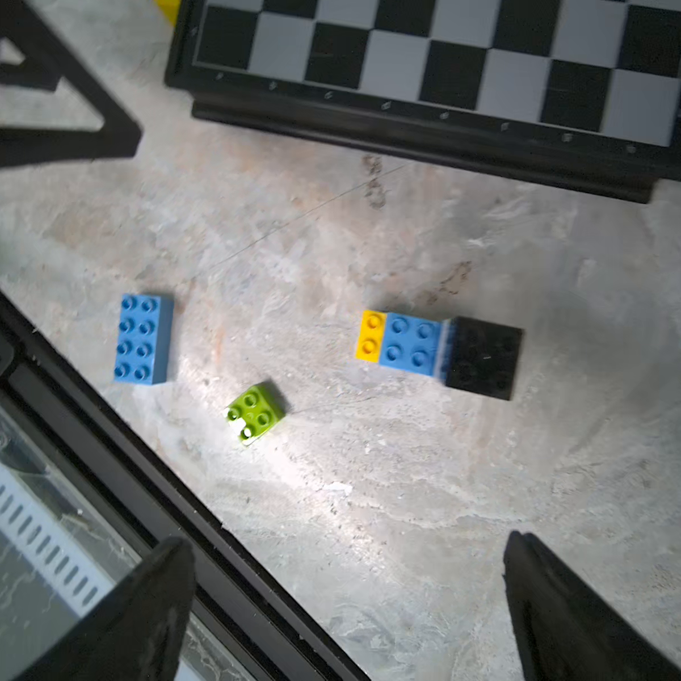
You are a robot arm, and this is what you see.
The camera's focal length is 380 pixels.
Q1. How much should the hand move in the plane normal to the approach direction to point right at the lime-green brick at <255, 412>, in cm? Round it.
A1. 7 centimeters to the left; 9 centimeters down.

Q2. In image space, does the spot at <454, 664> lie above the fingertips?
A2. No.

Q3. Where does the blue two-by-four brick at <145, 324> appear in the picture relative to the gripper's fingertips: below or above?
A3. Above.

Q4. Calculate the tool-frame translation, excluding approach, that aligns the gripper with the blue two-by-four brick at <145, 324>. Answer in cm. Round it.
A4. 15 centimeters to the left; 4 centimeters down.

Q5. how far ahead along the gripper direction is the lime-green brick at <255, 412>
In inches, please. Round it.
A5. 7 inches.

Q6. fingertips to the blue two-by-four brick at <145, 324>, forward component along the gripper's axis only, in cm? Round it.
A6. 20 centimeters.

